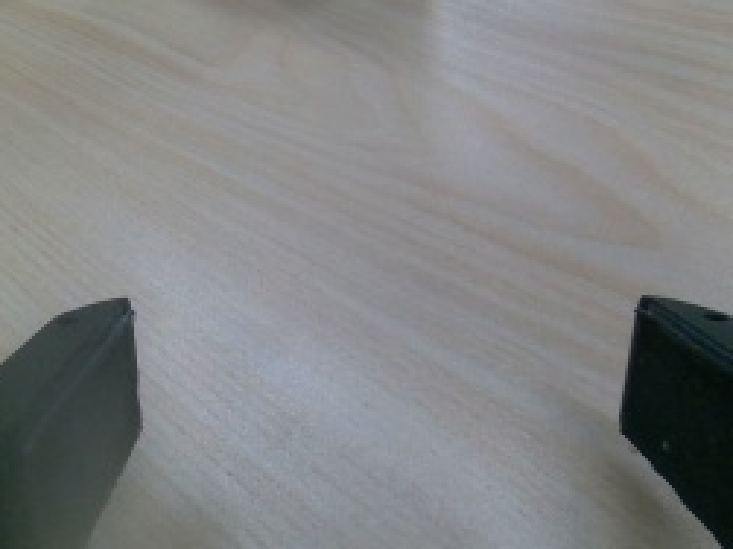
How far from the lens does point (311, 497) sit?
11.0 centimetres

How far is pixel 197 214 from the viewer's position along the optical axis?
5.96 inches

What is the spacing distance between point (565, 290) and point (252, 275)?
6.6cm

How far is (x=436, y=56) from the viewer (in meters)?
0.181

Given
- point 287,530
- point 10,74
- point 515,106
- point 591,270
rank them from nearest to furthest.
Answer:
point 287,530 < point 591,270 < point 515,106 < point 10,74

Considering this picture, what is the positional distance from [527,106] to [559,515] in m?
0.103

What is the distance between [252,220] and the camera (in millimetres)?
149

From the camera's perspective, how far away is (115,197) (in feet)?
0.514

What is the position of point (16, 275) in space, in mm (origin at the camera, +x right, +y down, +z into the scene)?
(-82, 0, 143)

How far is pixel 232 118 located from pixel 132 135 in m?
0.028

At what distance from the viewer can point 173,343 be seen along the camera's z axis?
130mm

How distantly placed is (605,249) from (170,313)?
94mm

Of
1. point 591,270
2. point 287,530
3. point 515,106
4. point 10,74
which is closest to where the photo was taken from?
point 287,530

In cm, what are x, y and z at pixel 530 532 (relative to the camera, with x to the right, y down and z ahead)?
(2.7, 4.2, 10.5)

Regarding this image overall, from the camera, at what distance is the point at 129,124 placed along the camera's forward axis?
0.570ft

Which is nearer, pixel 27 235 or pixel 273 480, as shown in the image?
pixel 273 480

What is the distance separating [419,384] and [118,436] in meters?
0.057

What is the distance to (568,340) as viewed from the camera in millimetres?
125

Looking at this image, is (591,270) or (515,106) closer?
(591,270)

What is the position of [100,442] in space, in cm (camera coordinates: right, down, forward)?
(-3.4, 2.2, 7.9)

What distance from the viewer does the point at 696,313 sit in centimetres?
8.6

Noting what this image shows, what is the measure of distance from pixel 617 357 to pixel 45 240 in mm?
130
